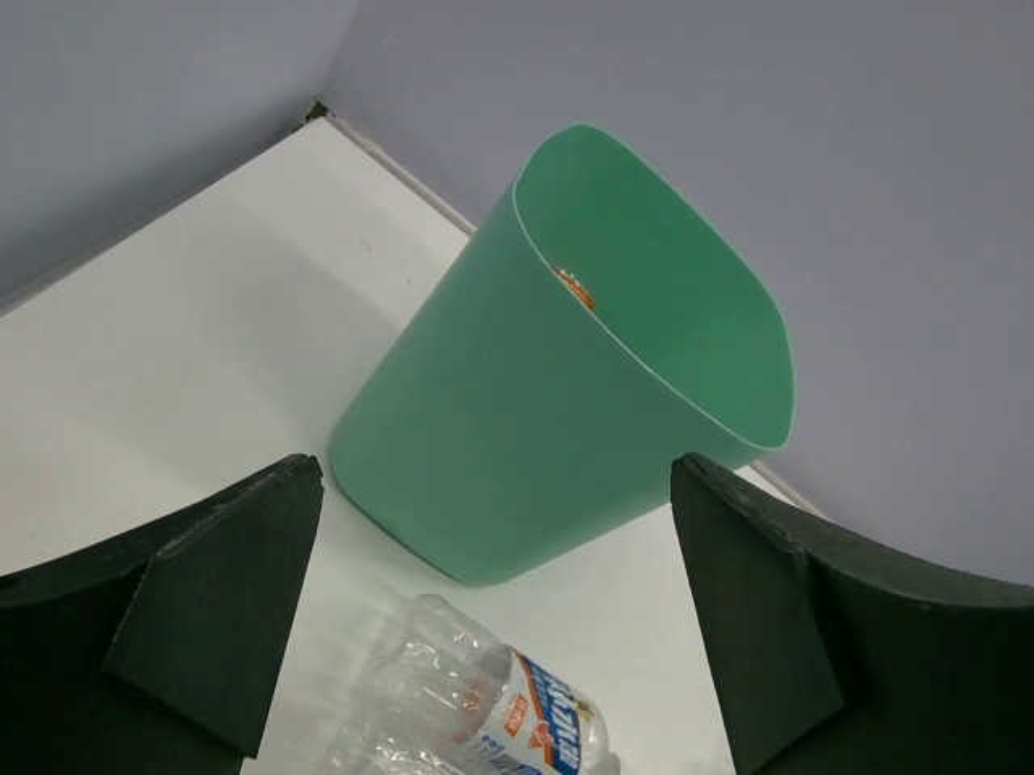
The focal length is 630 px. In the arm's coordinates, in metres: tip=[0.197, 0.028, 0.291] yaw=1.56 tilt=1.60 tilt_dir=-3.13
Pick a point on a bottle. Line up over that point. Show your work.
Bottle: at (458, 703)
Going straight down, the gripper lands at: (190, 725)
Gap right in the image ≈ 0.135 m
Gap up in the image ≈ 0.022 m
Image right, in the arm's axes = (cos(yaw), sin(yaw)) = (cos(1.56), sin(1.56)) = (0.011, 1.000)
Image up, in the arm's axes = (-sin(yaw), cos(yaw)) = (-1.000, 0.011)
Move = gap right × image right + gap up × image up = 0.135 × (0.011, 1.000) + 0.022 × (-1.000, 0.011) = (-0.021, 0.135) m
Target = tip + move = (0.197, 0.028) + (-0.021, 0.135) = (0.176, 0.163) m
Length of the move = √((-0.021)² + 0.135²) = 0.137 m
Lined up to begin with (within 0.02 m)? 0.137 ≥ 0.02, so no
